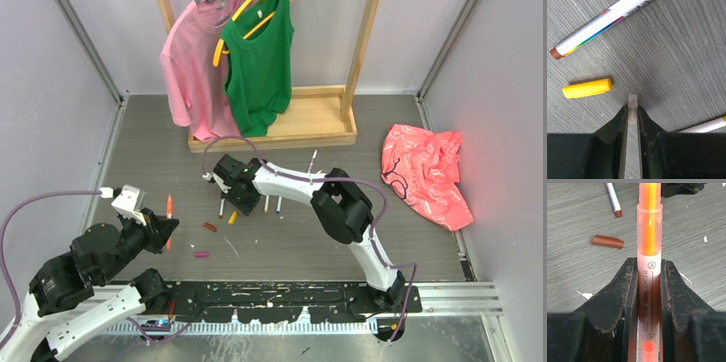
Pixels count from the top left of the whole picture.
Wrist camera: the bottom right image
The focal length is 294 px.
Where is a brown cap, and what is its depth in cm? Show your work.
Position in the image: (607, 242)
Opposite edges: (592, 239), (624, 244)
Size in the image = sqrt((624 - 592)^2 + (244 - 239)^2) = 32 px
Actual size ≈ 4.3 cm
Distance = focal length * actual size / size in the image = 294 * 4.3 / 32 = 39.5 cm
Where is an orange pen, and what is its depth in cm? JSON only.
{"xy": [651, 208], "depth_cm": 10.9}
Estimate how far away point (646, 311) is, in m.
0.127
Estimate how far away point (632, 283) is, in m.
0.109
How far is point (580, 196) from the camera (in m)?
0.415
